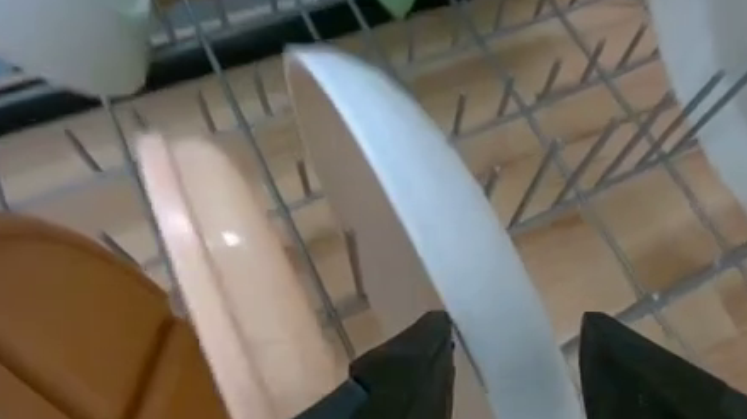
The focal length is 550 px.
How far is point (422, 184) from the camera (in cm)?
12.6
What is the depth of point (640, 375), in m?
0.08
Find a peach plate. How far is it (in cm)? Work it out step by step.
Position in the image: (223, 286)
Edge pixels: (183, 292), (283, 249)
Size in pixels = √((283 − 183)² + (292 − 249)²) = 109 px
Real size ≈ 2.5 cm
Depth = focal length × real size ÷ size in pixels = 550 × 2.5 ÷ 109 = 12.6 cm
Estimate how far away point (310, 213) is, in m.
0.34
